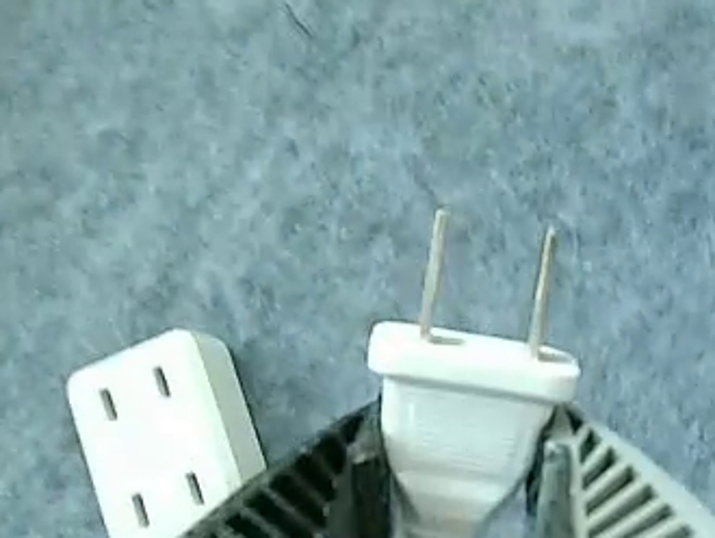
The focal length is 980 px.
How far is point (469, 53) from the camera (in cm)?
21.7
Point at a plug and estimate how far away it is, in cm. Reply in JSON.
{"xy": [473, 389], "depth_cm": 12.3}
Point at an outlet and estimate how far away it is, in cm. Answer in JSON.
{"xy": [167, 441], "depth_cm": 19.3}
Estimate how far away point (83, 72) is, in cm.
23.8
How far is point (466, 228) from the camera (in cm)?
20.9
